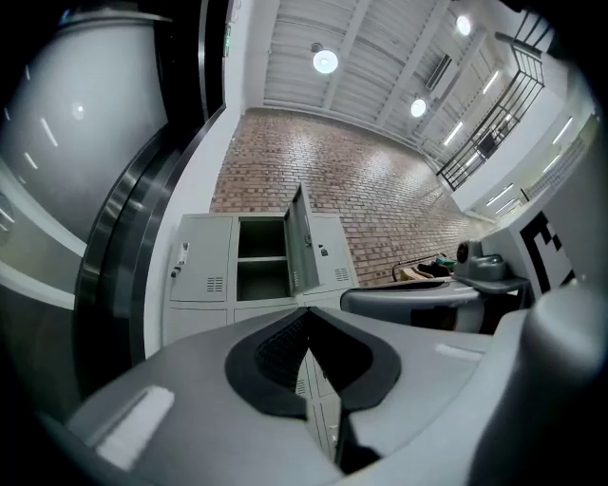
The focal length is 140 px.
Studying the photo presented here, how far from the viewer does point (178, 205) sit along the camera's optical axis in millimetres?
604

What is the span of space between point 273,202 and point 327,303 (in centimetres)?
103.0

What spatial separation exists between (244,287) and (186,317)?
43.4 cm

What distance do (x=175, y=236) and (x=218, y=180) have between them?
95.9cm

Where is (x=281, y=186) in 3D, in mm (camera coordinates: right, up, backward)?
(-240, 572, -1426)

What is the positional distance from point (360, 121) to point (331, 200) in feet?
11.844

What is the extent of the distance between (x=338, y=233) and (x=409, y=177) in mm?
2894

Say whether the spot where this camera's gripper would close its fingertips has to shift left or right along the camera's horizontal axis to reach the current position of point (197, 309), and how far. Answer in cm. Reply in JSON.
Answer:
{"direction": "left", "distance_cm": 43.4}

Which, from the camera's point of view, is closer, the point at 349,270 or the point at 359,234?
the point at 349,270

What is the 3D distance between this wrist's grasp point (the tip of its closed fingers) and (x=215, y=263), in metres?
0.604

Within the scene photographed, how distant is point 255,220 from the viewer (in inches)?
28.58

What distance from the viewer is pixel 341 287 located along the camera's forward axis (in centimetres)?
65.0

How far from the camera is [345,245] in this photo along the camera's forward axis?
76.4cm

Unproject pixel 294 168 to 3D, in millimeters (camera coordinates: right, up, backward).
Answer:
(-129, 879, -1611)

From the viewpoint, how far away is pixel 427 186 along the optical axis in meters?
2.525

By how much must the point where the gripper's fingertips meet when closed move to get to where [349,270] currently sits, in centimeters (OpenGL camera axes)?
(21.7, -9.3, -59.2)

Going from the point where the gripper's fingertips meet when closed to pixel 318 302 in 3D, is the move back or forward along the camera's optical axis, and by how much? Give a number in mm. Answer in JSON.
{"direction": "forward", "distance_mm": 485}

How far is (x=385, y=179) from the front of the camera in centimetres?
202.9

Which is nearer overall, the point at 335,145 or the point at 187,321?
the point at 187,321

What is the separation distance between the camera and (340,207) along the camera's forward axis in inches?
58.09

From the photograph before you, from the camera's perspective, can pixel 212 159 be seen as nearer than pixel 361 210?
Yes

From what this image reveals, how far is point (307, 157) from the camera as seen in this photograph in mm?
1792

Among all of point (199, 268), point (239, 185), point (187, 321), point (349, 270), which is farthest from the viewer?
point (239, 185)

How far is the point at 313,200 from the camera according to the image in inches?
56.18

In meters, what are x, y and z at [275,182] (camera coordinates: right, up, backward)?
(-0.303, 0.620, -1.433)

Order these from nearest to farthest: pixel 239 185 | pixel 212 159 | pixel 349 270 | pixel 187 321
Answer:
1. pixel 187 321
2. pixel 349 270
3. pixel 212 159
4. pixel 239 185

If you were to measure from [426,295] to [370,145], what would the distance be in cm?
358.6
